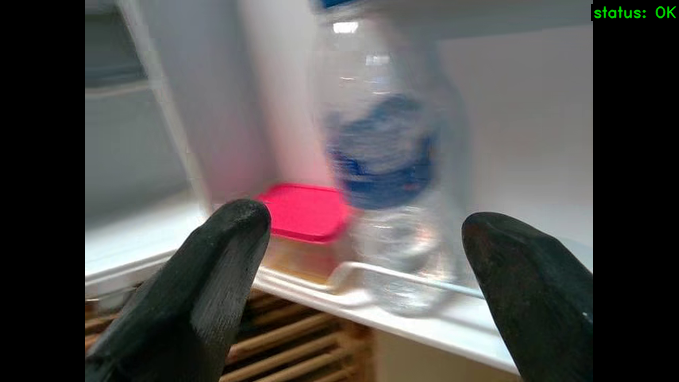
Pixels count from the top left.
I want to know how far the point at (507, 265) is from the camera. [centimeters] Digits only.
7.8
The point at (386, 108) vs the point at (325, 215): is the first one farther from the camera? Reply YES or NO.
NO
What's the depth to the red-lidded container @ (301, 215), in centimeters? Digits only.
27.2
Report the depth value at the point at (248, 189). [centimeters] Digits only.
29.4
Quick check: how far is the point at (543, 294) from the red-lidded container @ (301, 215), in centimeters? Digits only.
22.0
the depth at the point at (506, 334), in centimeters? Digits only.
7.8
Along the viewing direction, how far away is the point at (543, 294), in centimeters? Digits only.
6.5
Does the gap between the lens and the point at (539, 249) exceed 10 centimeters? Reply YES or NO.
NO
